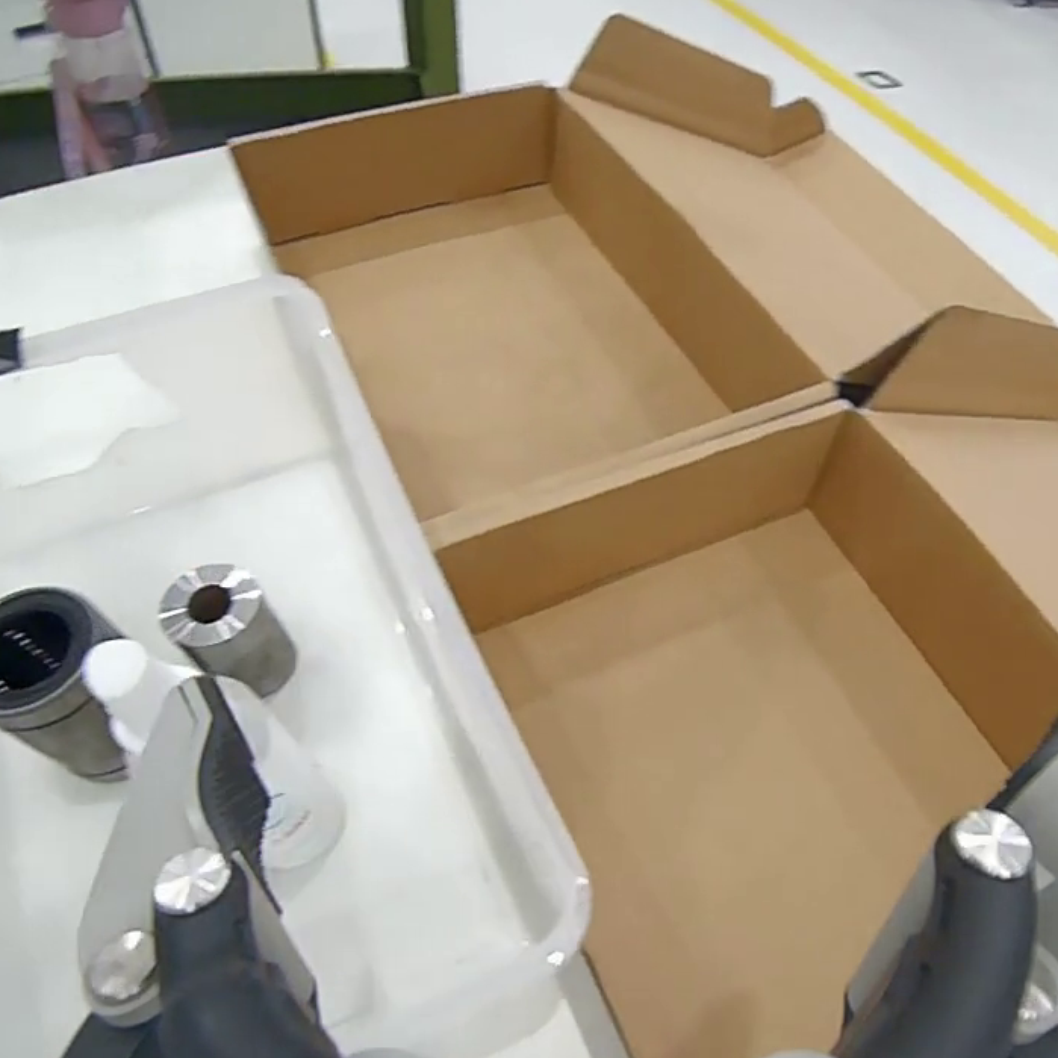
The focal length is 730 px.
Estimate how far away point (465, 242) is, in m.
0.48
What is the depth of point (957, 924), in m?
0.08
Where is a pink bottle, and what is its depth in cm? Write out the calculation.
Pixel: (108, 112)
Opposite edges: (51, 76), (141, 55)
Span in the image = √((141 − 51)² + (76 − 55)²) = 92 px
True span ≈ 9.4 cm
Depth = focal length × true span / span in the image = 730 × 9.4 / 92 = 74.6 cm
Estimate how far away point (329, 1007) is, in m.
0.26
